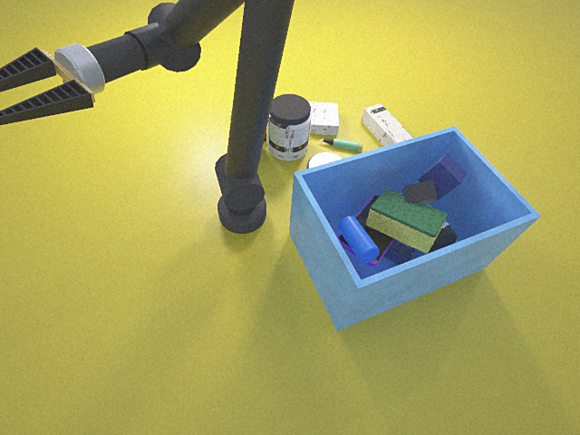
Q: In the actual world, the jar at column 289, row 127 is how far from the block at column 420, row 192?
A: The vector from the jar at column 289, row 127 to the block at column 420, row 192 has a length of 282 mm.
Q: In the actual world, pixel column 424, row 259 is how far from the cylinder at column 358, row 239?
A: The vector from pixel column 424, row 259 to the cylinder at column 358, row 239 has a length of 91 mm.
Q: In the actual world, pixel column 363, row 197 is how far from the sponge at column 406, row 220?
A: The vector from pixel column 363, row 197 to the sponge at column 406, row 220 has a length of 148 mm.
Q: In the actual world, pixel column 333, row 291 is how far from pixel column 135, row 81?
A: The vector from pixel column 333, row 291 to pixel column 135, row 81 has a length of 748 mm.
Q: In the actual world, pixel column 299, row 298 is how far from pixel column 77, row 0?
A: The vector from pixel column 299, row 298 to pixel column 77, row 0 has a length of 1176 mm.
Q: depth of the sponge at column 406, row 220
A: From the viewpoint of this photo, the sponge at column 406, row 220 is 537 mm away.
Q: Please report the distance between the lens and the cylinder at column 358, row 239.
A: Measured from the camera, the cylinder at column 358, row 239 is 514 mm away.
